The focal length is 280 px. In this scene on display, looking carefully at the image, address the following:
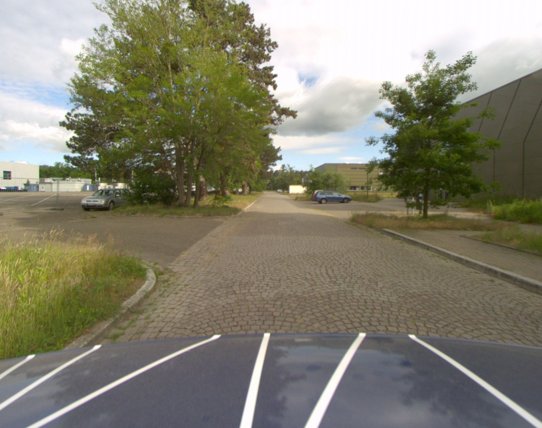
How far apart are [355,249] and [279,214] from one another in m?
10.6

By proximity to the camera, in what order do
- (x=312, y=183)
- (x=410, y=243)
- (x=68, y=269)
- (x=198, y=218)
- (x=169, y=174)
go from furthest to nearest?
1. (x=312, y=183)
2. (x=169, y=174)
3. (x=198, y=218)
4. (x=410, y=243)
5. (x=68, y=269)

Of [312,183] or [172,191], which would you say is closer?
[172,191]

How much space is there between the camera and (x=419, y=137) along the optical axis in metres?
10.8

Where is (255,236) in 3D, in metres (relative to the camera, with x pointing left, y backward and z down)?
(0.54, -9.94, 0.77)

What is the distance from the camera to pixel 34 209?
2009cm

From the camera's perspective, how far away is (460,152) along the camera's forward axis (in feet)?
35.6

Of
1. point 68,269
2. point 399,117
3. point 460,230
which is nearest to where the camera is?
point 68,269

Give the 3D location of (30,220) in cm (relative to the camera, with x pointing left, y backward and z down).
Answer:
(1164, -1357, 30)

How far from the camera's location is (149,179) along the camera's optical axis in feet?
56.9

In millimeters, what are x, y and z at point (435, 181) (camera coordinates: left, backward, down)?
(-7694, -13201, -1544)

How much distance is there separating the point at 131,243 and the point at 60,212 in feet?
42.4

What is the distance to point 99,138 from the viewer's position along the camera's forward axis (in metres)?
20.5

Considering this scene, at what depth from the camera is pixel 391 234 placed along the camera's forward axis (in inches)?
403

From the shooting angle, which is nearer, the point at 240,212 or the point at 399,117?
the point at 399,117

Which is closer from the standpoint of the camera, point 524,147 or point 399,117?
point 399,117

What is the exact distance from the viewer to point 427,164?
1075 centimetres

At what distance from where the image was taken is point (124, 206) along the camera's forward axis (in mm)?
17460

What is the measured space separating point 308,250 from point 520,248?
203 inches

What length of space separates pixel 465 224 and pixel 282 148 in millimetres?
43813

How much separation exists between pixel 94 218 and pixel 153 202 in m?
5.25

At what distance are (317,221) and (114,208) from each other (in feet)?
43.9

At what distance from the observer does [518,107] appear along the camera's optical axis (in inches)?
850
